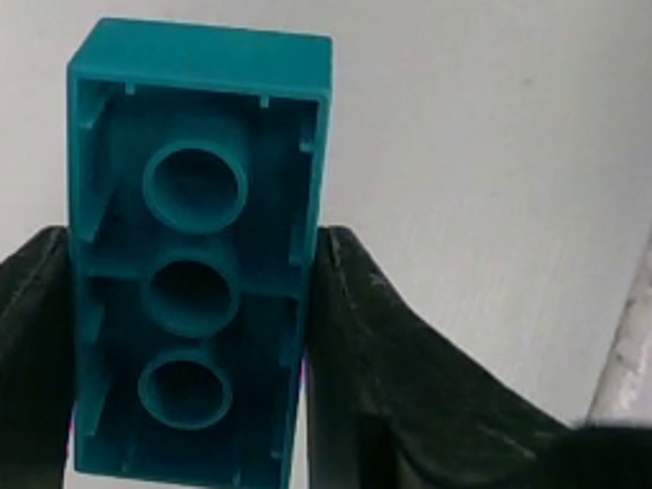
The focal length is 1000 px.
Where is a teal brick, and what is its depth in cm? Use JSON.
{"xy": [193, 252], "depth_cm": 12.5}
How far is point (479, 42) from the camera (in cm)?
43.5
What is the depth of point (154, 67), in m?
0.117
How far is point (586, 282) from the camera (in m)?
0.442
